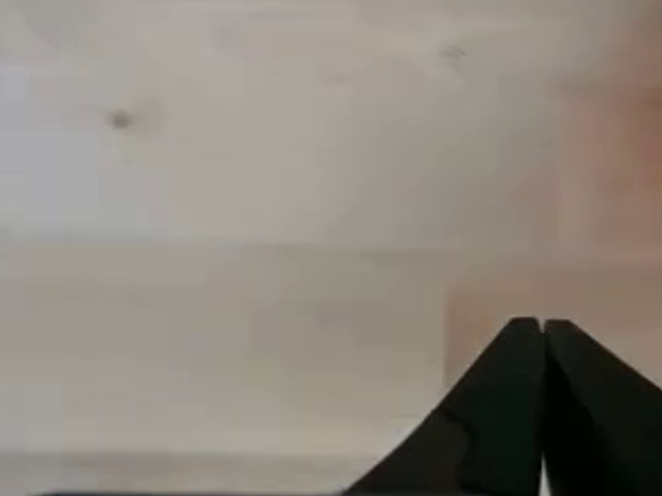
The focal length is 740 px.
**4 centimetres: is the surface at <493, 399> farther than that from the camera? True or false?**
True

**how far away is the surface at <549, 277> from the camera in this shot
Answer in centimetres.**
20.6 centimetres

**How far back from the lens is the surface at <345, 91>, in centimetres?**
20.6 centimetres

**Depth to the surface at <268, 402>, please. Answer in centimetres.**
21.8 centimetres

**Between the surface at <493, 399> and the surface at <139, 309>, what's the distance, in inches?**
6.2 inches

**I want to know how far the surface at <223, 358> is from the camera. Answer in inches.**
8.6 inches

